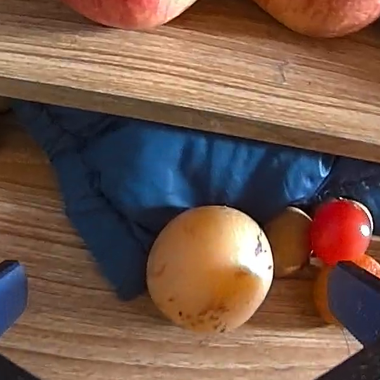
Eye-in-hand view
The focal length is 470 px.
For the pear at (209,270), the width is 4.5 centimetres.
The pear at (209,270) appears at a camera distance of 15.4 centimetres.
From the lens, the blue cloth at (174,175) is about 17.3 centimetres away.
